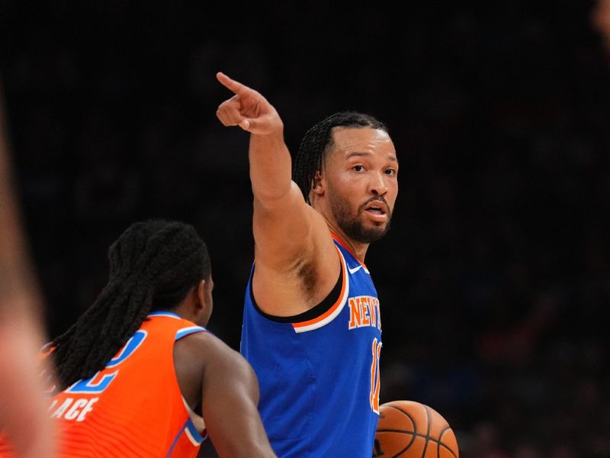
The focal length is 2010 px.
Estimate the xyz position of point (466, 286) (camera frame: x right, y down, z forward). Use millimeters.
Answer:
(1454, 519, 18109)

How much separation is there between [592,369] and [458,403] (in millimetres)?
1203

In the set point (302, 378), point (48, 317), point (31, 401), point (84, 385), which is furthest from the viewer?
point (48, 317)

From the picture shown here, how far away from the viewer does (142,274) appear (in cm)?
643

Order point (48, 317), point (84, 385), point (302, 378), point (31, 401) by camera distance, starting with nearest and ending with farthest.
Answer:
point (31, 401) → point (84, 385) → point (302, 378) → point (48, 317)

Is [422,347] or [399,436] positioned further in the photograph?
[422,347]

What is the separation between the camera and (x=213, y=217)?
1792 cm

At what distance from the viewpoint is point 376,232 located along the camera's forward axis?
801 cm

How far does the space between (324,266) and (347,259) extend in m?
0.60

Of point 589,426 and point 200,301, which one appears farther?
point 589,426

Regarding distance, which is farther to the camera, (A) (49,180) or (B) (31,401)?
(A) (49,180)

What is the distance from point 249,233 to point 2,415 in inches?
564

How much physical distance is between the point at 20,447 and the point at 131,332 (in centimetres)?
255

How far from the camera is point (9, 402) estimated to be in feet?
11.7

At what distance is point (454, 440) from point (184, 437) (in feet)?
8.21

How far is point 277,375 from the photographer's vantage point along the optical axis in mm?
7262

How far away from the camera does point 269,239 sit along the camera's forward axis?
6.88m

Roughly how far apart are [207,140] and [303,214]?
38.3ft

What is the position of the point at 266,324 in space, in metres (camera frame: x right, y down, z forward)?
(-0.14, 0.34, 7.29)

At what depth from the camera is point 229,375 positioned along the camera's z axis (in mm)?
5918

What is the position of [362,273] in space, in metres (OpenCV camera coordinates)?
(0.23, 0.17, 7.86)

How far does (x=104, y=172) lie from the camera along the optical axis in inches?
715

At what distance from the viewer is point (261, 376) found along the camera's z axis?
7.36m
